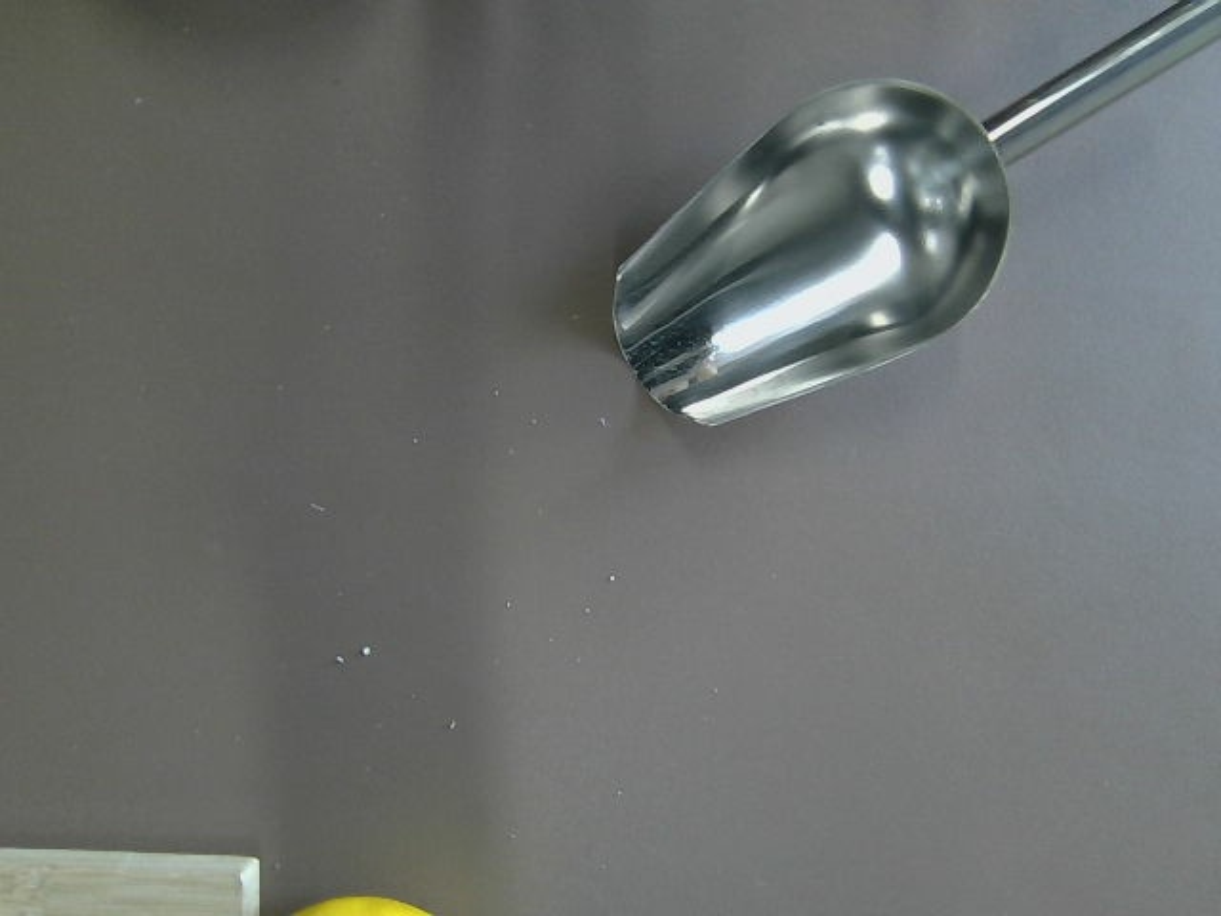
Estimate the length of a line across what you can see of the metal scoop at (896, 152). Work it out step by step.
Physical size ≈ 8.5 cm
Edge pixels: (841, 86), (995, 271)
Apparent size = √((995 - 841)² + (271 - 86)²) = 241 px
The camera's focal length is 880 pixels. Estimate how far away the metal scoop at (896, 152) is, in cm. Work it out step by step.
Distance = focal length · physical size / apparent size = 880 · 8.5 / 241 = 31.0 cm
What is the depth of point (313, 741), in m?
0.35
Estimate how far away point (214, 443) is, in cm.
34.9
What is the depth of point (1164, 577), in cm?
35.6
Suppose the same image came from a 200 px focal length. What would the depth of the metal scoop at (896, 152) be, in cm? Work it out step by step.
Distance = focal length · physical size / apparent size = 200 · 8.5 / 241 = 7.1 cm
